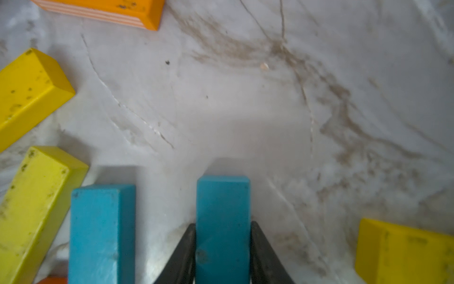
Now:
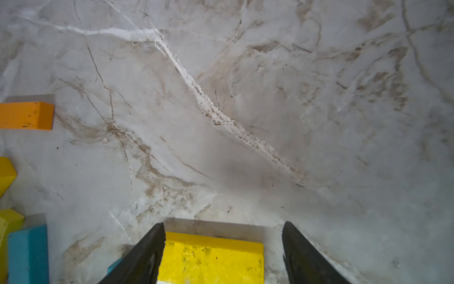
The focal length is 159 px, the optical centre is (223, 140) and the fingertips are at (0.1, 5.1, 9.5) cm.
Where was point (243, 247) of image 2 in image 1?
out of view
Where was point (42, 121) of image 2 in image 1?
[155, 8]
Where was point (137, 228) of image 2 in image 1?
[318, 210]
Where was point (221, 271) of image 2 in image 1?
out of view
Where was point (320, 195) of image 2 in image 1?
out of view
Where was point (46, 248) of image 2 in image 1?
[134, 223]
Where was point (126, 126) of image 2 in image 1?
[308, 52]
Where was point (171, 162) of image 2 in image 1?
[385, 120]
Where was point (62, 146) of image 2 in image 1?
[177, 61]
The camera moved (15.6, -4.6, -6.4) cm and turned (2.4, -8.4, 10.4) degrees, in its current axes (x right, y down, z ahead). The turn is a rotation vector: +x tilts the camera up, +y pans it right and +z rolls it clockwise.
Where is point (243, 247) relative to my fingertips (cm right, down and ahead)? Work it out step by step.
In image 1: out of view, so can't triangulate
Depth by eye ≈ 11.8 cm
Right of the camera ≈ 1.5 cm
Down from the camera ≈ 7.4 cm
From the fingertips = (right, down, depth) - fingertips = (1.5, 7.4, 11.8) - (0.1, 5.1, 9.5) = (1.4, 2.3, 2.3) cm
Between the fingers? no
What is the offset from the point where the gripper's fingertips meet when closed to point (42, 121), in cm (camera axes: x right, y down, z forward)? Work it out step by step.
In image 1: (155, 8)
Lens distortion: small
Without the rotation = (155, 8) rotated by (-2.4, 8.4, -10.4) degrees = (163, 37)
Shift in x = 163 - 42 = 121 px
Pixels from centre = 163 - 223 = -60 px
Depth = (focal length · move right - pixels from centre · move ahead) / shift = (159 · 15.6 - (-60) · (-6.4)) / 121 = (2480.4 - 384) / 121 = 2096.4 / 121 = 17.3 cm
Right of the camera = (x - centre x) · depth / focal length = (42 - 223) · 17.3 / 159 = -19.7 cm
Down from the camera = (y - centre y) · depth / focal length = (121 - 140) · 17.3 / 159 = -2.1 cm
From the fingertips = (right, down, depth) - fingertips = (-19.7, -2.1, 17.3) - (0.1, 5.1, 9.5) = (-19.8, -7.2, 7.8) cm
Between the fingers? no
